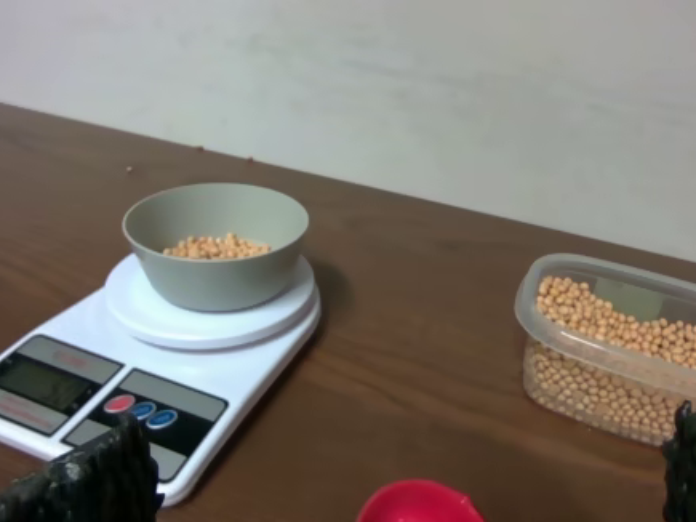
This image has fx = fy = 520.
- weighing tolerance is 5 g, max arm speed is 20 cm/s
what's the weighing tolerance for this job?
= 5 g
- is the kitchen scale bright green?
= no, it's white
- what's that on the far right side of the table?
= a clear plastic container of round tan beans
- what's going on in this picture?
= a bowl with some soybean-like beans sits on a kitchen scale on a wooden table, with a clear container of more beans to the right and a bit of a red object at the bottom.
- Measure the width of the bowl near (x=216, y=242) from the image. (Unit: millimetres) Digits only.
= 98
